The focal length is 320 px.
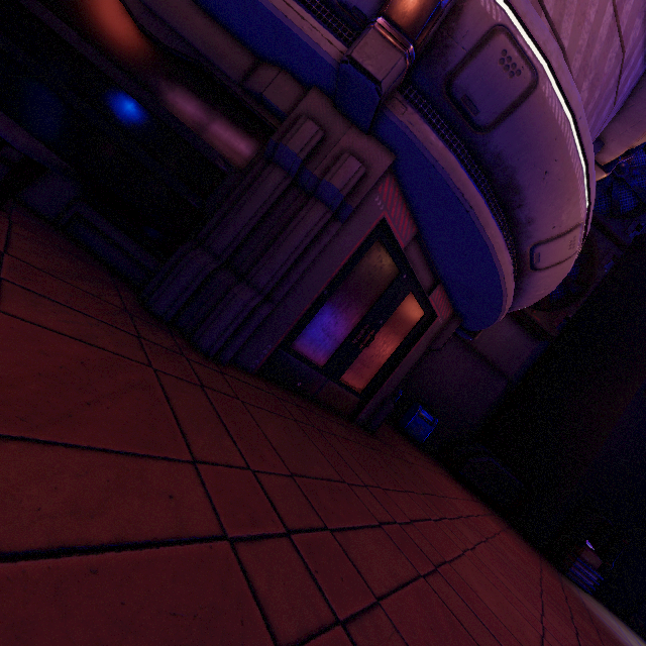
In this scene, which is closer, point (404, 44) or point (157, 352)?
point (157, 352)

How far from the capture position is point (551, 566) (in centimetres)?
841

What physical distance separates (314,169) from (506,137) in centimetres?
193

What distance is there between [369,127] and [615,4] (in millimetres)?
4040

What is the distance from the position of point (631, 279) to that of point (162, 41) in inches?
703

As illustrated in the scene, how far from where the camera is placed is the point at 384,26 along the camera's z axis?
9.12 feet

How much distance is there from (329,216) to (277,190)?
636mm

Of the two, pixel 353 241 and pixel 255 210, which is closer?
pixel 255 210

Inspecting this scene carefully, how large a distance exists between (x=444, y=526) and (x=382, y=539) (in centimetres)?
226

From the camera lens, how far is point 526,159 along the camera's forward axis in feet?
10.8

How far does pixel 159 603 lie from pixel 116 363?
4.58 feet

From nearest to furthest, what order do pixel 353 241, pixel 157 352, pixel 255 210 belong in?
pixel 157 352, pixel 255 210, pixel 353 241

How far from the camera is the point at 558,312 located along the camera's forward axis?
37.6ft

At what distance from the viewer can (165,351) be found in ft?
8.75

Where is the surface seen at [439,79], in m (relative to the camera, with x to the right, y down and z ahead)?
(1.10, -2.30, 3.05)

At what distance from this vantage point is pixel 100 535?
102 centimetres

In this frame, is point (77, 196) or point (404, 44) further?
point (77, 196)

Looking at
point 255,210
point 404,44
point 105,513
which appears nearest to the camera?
point 105,513

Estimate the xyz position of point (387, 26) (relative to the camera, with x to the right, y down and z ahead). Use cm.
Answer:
(55, -255, 278)

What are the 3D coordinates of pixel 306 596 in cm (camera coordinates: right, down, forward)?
(-7, 120, 142)

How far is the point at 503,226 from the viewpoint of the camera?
3.92m

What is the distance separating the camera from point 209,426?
211cm

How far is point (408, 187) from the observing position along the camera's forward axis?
12.7ft
